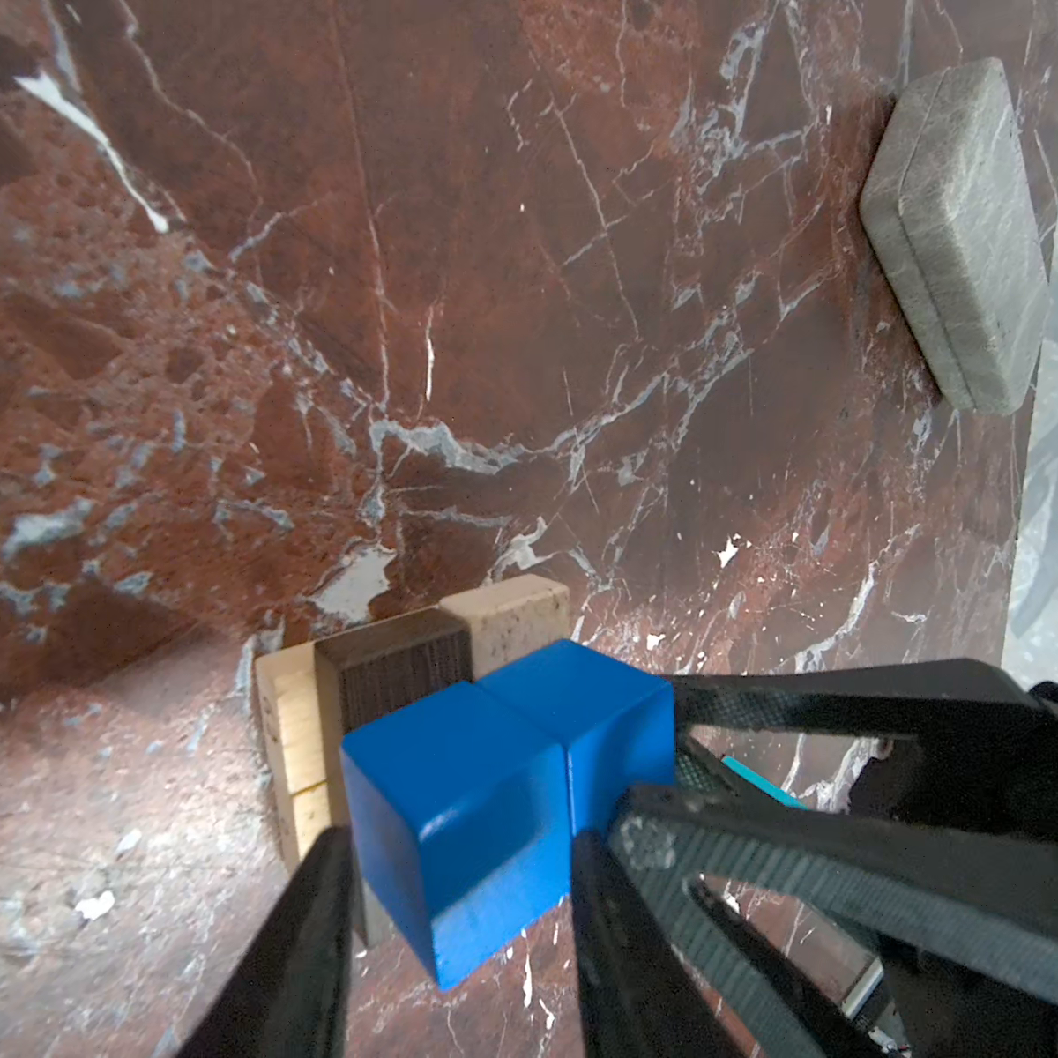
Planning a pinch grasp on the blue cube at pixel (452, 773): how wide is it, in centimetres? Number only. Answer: 4
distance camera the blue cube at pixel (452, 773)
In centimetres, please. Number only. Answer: 10
